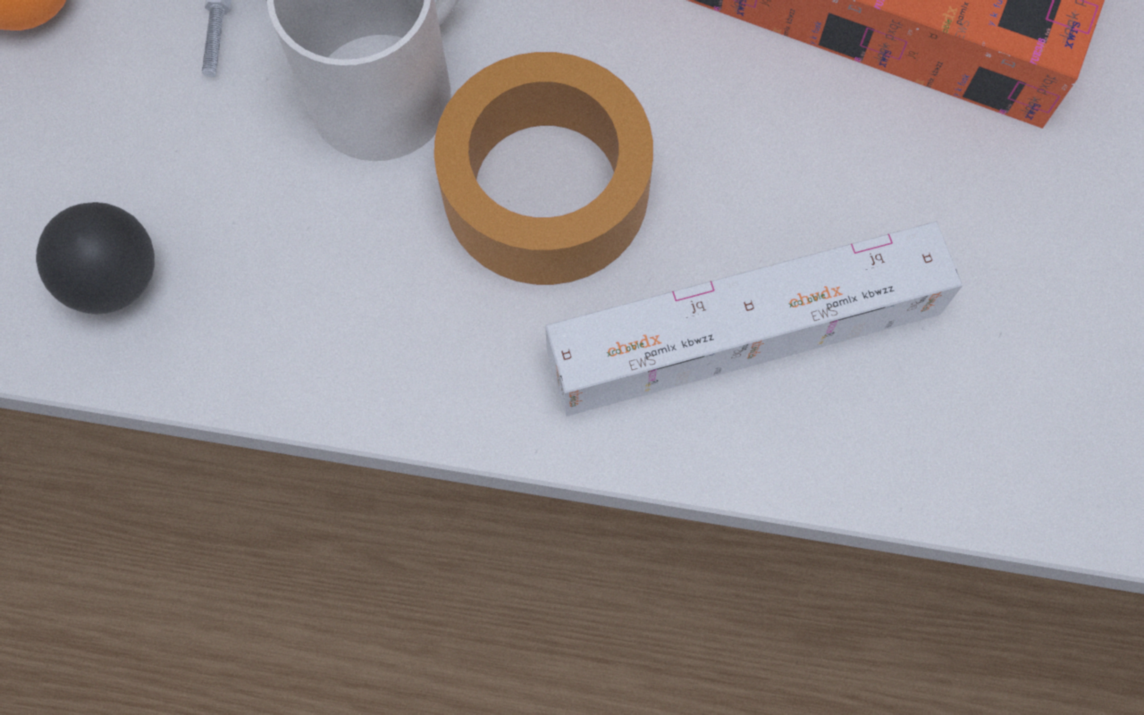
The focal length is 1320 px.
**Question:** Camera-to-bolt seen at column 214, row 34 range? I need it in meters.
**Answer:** 0.731

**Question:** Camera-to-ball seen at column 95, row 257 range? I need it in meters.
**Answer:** 0.642

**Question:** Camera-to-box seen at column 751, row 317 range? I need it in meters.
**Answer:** 0.641

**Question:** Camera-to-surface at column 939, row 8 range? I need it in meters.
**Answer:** 0.681

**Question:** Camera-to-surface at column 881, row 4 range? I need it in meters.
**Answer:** 0.682

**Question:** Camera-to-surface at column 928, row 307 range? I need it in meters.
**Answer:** 0.668

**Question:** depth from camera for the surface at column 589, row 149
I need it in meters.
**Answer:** 0.718

